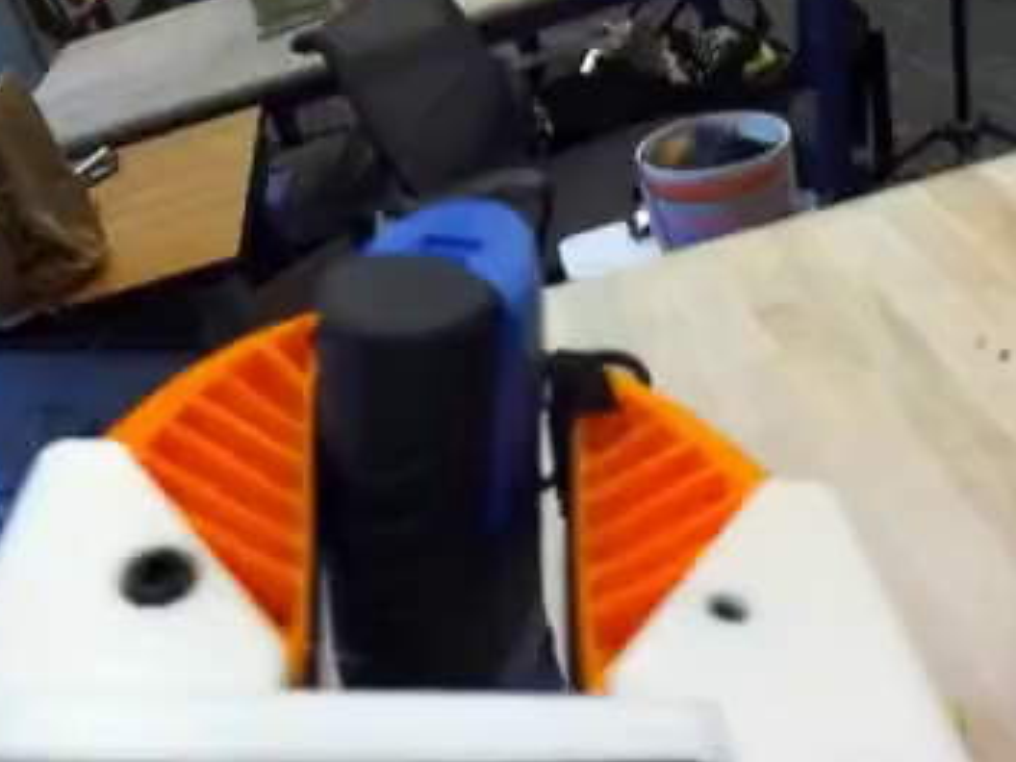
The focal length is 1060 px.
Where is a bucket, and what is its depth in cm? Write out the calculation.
Position in the image: (723, 197)
Edge pixels: (645, 191), (793, 154)
Size in pixels = √((793 − 645)² + (191 − 154)²) = 153 px
True size ≈ 14.5 cm
Depth = focal length × true size ÷ size in pixels = 1060 × 14.5 ÷ 153 = 100.5 cm
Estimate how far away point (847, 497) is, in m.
0.627
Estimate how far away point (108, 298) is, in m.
1.434
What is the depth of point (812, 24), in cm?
216.0
